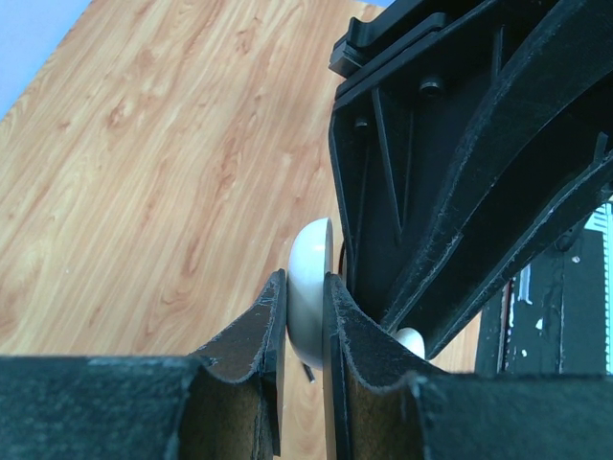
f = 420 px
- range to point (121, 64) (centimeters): 64.3
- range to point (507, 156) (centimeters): 10.2
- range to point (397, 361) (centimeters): 7.6
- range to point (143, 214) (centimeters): 54.1
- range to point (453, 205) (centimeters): 10.8
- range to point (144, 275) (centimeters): 50.6
